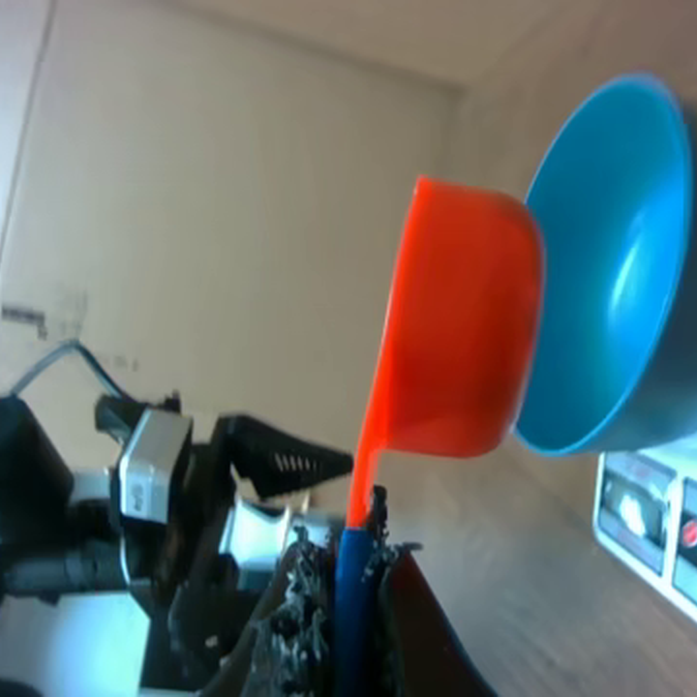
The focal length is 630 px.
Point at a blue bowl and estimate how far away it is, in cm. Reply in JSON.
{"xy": [655, 200], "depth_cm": 32.2}
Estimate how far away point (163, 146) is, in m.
0.99
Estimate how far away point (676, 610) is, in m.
0.32
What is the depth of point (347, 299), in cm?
111.0
